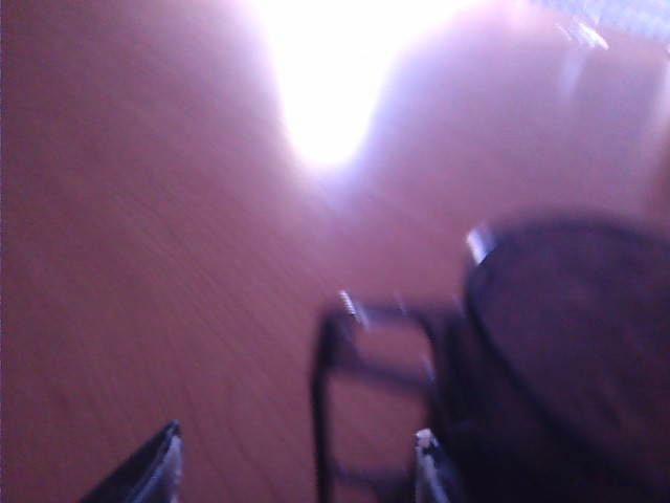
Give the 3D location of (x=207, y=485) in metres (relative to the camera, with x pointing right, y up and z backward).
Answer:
(-0.044, -0.075, -0.153)

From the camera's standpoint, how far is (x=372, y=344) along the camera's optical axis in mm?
211

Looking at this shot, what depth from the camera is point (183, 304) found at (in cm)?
21.5

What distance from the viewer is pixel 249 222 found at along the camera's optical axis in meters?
0.273

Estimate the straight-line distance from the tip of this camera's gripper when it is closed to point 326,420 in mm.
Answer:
86

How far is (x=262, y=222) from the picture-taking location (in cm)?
27.5

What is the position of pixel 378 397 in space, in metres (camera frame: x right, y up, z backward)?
(0.014, -0.057, -0.188)

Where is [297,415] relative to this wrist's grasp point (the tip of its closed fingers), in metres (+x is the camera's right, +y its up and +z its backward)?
(-0.008, -0.023, -0.083)

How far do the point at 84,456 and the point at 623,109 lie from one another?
1.978ft

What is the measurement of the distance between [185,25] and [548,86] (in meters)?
0.446

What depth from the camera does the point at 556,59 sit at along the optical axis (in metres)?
0.688

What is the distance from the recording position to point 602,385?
0.652 ft

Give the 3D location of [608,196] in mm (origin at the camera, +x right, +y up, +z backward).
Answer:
(199, 42, -360)

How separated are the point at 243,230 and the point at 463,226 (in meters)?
0.136

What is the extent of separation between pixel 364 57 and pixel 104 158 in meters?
0.366

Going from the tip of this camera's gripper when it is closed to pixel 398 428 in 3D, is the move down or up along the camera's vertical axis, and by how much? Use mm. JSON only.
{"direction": "down", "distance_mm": 28}

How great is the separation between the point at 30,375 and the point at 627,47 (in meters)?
0.976

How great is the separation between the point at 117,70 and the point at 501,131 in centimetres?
35.8

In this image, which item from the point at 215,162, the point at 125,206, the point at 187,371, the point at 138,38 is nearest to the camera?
the point at 187,371

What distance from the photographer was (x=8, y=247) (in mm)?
230

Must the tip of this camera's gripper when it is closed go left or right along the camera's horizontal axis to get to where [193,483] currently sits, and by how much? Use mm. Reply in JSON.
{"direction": "left", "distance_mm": 39}

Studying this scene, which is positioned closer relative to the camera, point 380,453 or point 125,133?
point 380,453

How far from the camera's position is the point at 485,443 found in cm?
17.7

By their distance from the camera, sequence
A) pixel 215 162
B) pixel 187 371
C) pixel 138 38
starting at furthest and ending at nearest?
pixel 138 38 > pixel 215 162 > pixel 187 371

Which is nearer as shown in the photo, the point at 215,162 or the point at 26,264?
the point at 26,264

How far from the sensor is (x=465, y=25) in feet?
2.589

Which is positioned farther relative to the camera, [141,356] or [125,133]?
[125,133]
